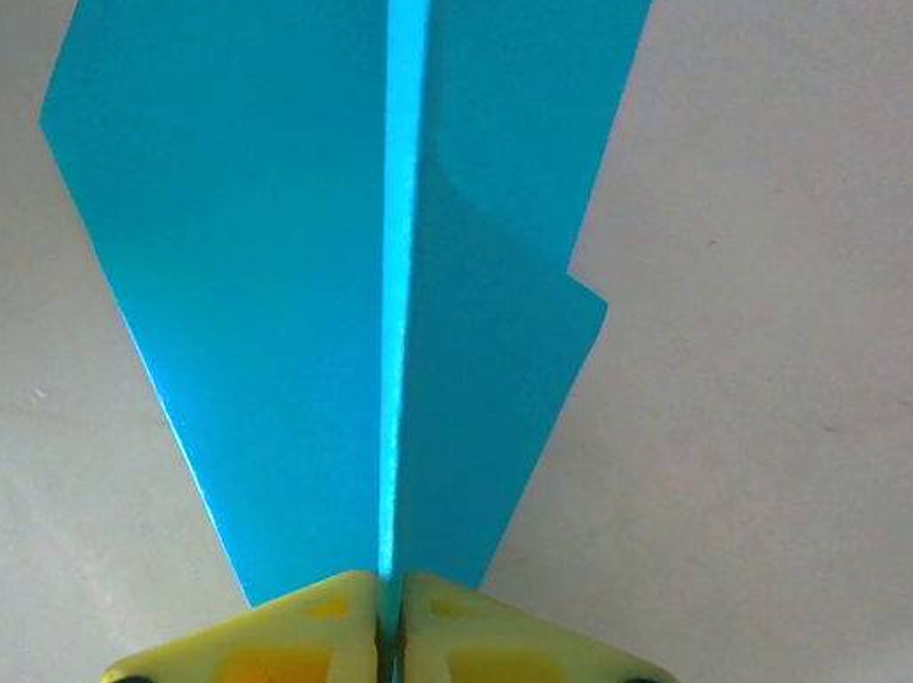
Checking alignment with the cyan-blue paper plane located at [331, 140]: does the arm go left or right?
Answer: I'm going with left.
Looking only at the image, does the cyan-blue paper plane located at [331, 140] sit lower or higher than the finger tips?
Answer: The cyan-blue paper plane located at [331, 140] is higher in the image.
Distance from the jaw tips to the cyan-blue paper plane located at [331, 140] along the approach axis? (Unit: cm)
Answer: About 5.3 cm, forward only.
